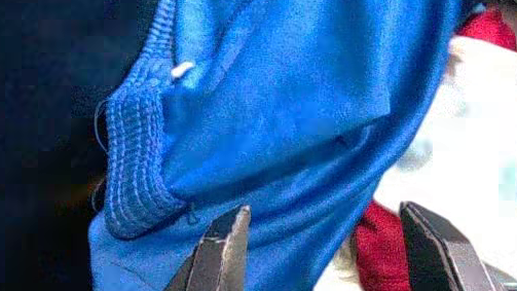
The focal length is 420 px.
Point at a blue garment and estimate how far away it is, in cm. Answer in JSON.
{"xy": [289, 75], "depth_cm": 16.4}
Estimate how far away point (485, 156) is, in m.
0.21
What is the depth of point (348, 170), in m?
0.17
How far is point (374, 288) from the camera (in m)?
0.19
